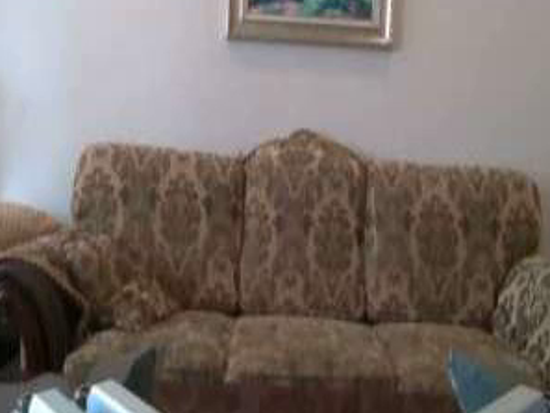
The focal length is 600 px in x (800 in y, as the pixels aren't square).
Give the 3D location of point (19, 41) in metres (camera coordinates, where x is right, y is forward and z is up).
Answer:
(-1.248, 2.891, 0.606)

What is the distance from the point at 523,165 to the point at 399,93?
0.650 meters

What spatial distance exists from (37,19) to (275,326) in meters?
1.643

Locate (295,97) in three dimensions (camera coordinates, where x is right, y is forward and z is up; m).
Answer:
(0.099, 2.906, 0.400)

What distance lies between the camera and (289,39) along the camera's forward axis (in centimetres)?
287.9

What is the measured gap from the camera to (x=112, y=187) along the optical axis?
2610 mm

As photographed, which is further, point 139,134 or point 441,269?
point 139,134

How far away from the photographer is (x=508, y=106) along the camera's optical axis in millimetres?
2897

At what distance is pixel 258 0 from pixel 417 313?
4.314 ft

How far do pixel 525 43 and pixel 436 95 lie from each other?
46.6cm

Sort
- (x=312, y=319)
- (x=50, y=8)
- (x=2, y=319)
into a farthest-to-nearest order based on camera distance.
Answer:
(x=50, y=8) > (x=312, y=319) > (x=2, y=319)

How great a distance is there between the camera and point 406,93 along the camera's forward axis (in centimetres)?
290.0

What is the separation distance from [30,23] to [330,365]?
194.7 cm

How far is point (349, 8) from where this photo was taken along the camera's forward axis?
9.442 feet

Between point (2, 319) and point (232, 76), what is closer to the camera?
point (2, 319)

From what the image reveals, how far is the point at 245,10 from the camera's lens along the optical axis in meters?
2.875

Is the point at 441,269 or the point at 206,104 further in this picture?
the point at 206,104

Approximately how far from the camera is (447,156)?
2.908 metres

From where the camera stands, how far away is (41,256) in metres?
2.104

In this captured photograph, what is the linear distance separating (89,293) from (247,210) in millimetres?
753

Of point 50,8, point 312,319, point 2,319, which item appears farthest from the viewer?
point 50,8

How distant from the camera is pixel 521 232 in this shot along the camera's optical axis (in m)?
2.590

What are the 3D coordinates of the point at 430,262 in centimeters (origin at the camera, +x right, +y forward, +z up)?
(65.7, 256.8, -17.2)
